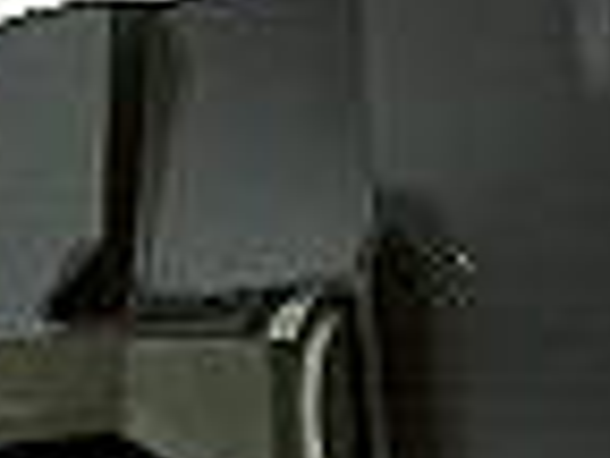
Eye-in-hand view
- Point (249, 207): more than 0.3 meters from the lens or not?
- Yes.
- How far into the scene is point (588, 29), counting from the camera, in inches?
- 15.4 inches.
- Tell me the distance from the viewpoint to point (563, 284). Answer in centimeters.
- 37.5 centimeters.
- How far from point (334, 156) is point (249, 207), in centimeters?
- 6.9 centimeters.
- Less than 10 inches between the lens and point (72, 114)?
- No.
